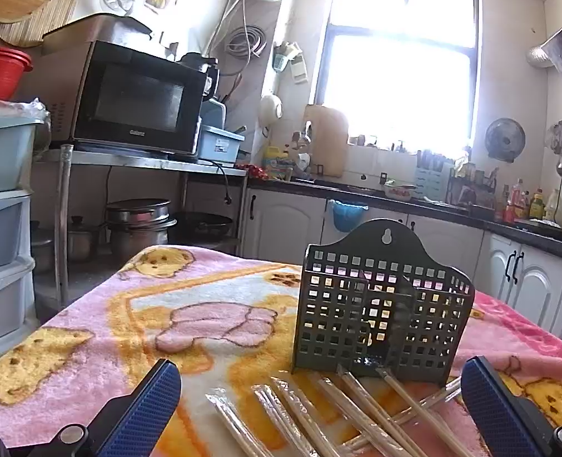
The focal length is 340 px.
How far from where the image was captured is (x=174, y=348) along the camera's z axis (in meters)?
0.34

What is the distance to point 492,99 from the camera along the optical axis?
75.54 inches

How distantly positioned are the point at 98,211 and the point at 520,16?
303.6 cm

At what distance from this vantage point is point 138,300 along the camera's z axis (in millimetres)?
459

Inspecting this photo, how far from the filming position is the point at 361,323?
0.32 m

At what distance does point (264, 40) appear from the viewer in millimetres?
1957

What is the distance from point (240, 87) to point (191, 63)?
84.6cm

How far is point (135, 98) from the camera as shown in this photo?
0.82m

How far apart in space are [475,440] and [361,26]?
8.801 feet

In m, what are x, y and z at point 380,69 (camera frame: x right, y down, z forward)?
(0.679, -1.163, 2.215)

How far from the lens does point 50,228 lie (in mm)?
974

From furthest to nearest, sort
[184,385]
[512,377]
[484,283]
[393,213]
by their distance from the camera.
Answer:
[393,213] → [484,283] → [512,377] → [184,385]

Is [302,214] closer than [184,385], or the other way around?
[184,385]

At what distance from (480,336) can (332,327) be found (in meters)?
0.31

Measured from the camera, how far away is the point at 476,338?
45.4 centimetres

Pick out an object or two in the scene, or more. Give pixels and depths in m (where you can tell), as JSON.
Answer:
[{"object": "dark green perforated utensil holder", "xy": [379, 306]}, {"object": "pink blanket-covered table", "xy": [54, 362], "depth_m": 0.273}, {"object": "microwave", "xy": [132, 100], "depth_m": 0.810}]

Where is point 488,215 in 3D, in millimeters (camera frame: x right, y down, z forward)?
(1204, -105, 1744)

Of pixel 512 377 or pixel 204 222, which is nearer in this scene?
pixel 512 377
